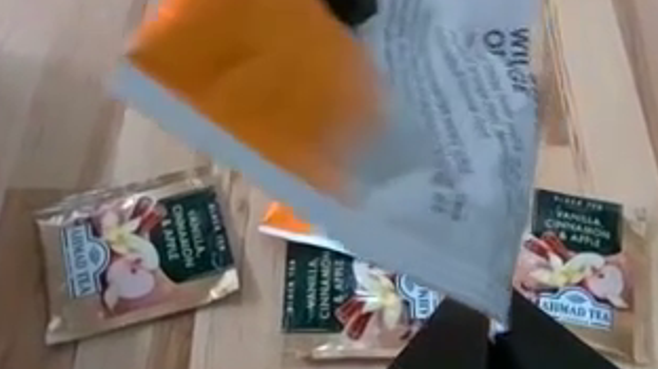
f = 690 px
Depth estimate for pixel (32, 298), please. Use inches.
11.8 in

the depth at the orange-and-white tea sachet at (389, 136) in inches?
3.0 in

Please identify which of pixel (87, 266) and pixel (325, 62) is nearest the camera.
pixel (325, 62)

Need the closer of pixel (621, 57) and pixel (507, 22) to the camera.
pixel (507, 22)

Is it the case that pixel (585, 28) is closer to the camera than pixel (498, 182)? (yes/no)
no

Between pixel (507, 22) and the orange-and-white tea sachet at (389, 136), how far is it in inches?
1.6 in

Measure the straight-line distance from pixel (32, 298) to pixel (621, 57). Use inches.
12.5 in

